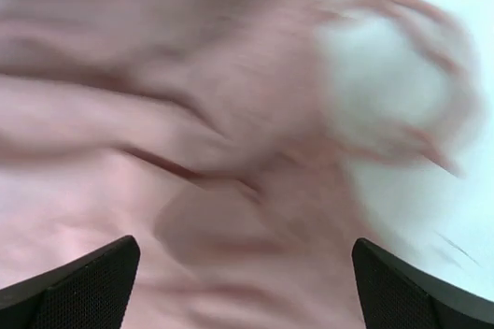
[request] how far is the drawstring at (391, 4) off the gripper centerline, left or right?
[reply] Right: 2.7 inches.
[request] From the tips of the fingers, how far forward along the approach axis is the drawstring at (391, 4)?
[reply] About 4.1 inches.
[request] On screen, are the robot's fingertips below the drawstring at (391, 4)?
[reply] Yes.
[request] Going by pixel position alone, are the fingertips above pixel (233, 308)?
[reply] Yes.
